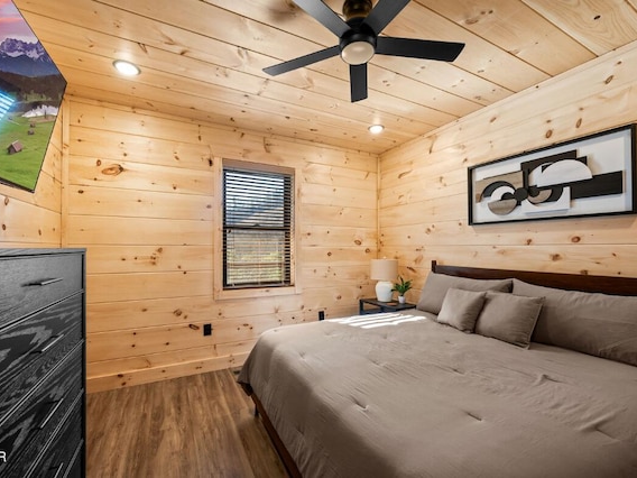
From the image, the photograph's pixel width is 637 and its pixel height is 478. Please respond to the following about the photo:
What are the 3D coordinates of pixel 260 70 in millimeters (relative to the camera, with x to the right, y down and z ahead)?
(-420, -1219, 2191)

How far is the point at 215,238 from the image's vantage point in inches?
121

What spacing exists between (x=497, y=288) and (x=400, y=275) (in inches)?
54.3

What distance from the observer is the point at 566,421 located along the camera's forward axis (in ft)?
3.54

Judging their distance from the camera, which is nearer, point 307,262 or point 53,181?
point 53,181

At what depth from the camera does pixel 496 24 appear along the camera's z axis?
5.78 ft

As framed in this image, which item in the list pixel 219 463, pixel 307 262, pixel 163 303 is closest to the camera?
pixel 219 463

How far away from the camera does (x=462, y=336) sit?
6.89ft

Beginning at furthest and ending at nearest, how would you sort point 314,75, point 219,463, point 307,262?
point 307,262 > point 314,75 > point 219,463

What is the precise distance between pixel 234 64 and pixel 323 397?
7.06 ft

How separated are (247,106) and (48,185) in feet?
5.45

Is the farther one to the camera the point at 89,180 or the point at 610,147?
the point at 89,180

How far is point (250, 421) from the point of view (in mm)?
2160

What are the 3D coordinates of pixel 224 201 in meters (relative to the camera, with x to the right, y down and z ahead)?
(-1.00, -0.40, 3.23)

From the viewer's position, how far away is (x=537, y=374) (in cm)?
148

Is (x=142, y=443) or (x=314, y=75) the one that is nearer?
(x=142, y=443)

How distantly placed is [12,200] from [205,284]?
161 centimetres

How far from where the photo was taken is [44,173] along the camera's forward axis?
213cm

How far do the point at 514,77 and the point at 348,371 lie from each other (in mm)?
2460

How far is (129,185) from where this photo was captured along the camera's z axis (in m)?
2.73

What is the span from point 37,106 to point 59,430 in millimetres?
1561

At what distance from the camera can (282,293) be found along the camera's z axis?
3.40m

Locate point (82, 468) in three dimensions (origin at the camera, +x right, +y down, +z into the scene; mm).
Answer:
(-1176, 1141, 1496)
